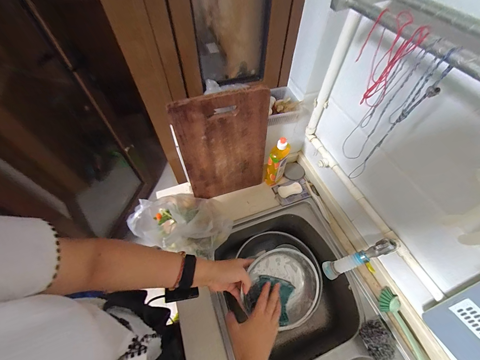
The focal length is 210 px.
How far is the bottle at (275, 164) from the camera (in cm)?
71.8
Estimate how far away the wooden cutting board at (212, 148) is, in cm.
63.4
